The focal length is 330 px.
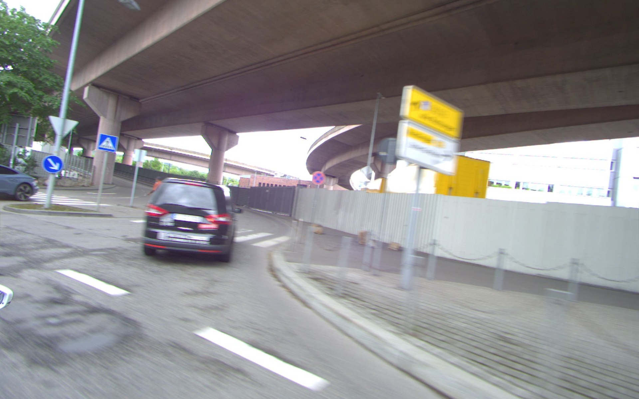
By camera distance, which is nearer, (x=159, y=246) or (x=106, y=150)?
(x=159, y=246)

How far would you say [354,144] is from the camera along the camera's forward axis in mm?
51254

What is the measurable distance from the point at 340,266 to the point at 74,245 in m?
5.79

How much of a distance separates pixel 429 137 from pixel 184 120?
50616 millimetres

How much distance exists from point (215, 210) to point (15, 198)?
467 inches

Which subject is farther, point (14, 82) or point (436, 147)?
point (14, 82)

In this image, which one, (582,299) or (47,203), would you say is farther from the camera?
(47,203)

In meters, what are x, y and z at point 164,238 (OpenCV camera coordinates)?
(-2.95, 0.55, 6.20)

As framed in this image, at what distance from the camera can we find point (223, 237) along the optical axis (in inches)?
260

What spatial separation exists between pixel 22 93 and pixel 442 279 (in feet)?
87.0

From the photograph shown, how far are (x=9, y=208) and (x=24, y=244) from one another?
5482 millimetres

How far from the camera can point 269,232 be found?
49.6ft

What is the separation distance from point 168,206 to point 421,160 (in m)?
4.88

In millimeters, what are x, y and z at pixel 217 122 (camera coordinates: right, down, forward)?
(-13866, -11080, 43913)

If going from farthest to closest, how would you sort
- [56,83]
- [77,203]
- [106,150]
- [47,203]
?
1. [56,83]
2. [77,203]
3. [47,203]
4. [106,150]

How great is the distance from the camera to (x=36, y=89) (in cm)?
2594

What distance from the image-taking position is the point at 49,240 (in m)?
7.12

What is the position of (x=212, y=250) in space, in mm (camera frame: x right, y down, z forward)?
(-2102, 780, 6375)

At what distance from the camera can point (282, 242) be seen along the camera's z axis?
40.6 feet

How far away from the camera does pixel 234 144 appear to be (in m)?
48.2

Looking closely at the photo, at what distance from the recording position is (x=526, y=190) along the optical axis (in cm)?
5144

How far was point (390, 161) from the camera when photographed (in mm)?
7305

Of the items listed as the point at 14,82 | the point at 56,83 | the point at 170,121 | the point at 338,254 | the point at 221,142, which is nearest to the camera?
the point at 338,254
